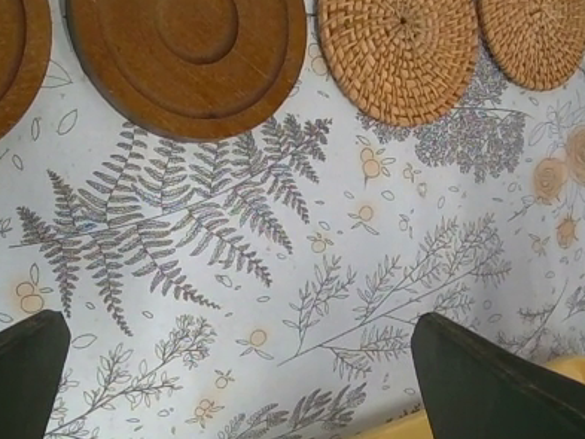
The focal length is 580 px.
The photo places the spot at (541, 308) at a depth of thirty-eight centimetres.
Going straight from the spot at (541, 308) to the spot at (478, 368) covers thirty centimetres.
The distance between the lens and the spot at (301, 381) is twenty-nine centimetres.
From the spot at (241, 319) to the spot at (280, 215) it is five centimetres.
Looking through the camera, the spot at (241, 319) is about twenty-seven centimetres away.
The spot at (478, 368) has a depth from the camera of eleven centimetres.
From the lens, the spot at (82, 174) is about twenty-four centimetres away.
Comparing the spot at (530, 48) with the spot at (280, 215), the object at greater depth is the spot at (530, 48).
